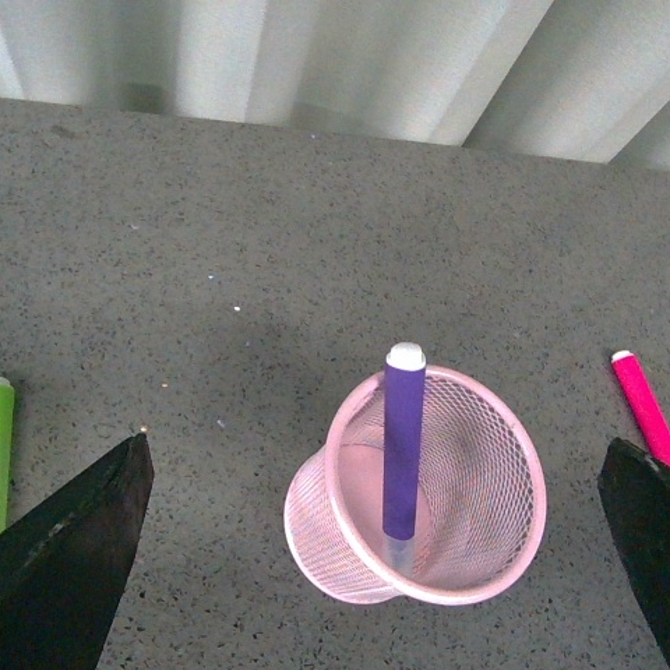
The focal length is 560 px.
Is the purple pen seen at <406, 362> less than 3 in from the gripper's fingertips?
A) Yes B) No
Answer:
B) No
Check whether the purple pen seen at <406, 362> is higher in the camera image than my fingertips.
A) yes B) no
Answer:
A) yes
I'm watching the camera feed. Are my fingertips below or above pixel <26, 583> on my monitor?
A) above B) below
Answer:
A) above
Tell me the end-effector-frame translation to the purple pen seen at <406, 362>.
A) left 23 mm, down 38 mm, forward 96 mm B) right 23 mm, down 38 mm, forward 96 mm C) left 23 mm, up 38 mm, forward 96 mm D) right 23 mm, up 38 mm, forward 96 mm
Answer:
B) right 23 mm, down 38 mm, forward 96 mm
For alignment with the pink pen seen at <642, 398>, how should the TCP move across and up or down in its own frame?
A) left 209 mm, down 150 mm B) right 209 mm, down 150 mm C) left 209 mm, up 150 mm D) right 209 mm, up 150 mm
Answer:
B) right 209 mm, down 150 mm
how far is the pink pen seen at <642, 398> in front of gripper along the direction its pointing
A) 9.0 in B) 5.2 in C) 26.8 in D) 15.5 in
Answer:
A) 9.0 in
